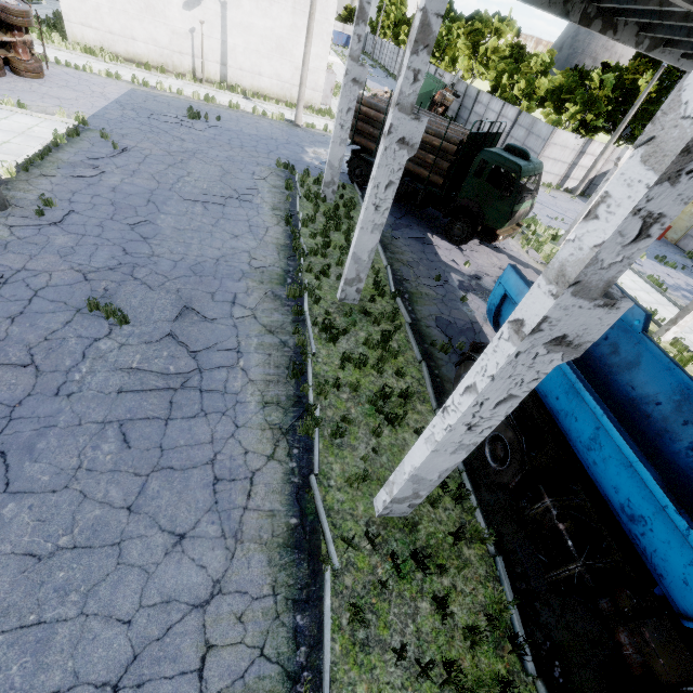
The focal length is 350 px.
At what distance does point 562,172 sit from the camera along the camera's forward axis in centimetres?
2802

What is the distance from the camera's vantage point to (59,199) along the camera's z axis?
10289 mm

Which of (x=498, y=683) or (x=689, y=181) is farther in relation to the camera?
(x=498, y=683)

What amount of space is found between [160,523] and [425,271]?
1094 cm

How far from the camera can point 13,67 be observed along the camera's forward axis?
641 inches

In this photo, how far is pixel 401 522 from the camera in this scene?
19.7ft

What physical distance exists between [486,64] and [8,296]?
2095 inches

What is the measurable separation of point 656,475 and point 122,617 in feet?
22.5

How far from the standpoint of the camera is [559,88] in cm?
2852

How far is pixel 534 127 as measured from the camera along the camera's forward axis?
27.6 m

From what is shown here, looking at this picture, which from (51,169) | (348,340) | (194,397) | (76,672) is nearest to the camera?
(76,672)

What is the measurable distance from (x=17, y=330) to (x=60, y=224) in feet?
13.9

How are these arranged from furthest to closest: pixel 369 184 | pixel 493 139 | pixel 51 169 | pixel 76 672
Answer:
pixel 493 139 > pixel 51 169 > pixel 369 184 > pixel 76 672

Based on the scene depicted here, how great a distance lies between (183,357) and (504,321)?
677 centimetres

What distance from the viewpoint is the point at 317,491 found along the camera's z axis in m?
5.95

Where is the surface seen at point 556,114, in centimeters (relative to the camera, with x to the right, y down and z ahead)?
(1807, -2004, 2989)

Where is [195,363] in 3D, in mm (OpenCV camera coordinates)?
(-3150, 350, 7227)

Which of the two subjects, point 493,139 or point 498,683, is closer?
point 498,683

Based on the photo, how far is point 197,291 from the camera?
8.96 meters

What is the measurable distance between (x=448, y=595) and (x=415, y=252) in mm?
11275

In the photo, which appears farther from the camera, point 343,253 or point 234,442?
point 343,253

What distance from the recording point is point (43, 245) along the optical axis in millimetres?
8758

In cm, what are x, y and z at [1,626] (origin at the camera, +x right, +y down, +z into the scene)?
(-404, 328, 405)
